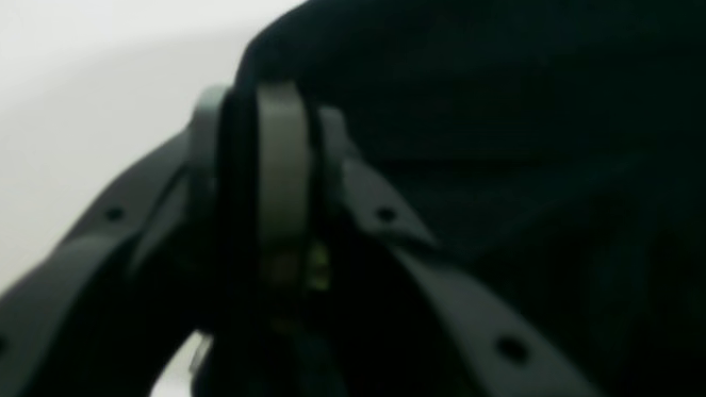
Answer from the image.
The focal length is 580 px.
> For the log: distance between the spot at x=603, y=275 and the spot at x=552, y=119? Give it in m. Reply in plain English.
Close to 0.042 m.
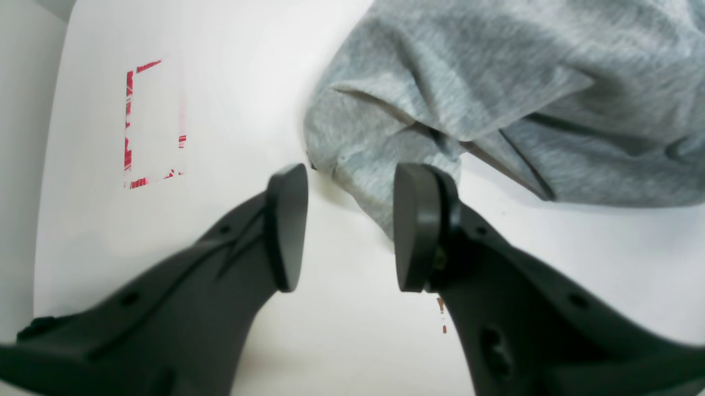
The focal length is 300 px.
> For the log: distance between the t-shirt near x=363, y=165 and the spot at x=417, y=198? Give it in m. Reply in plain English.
Close to 0.136 m.
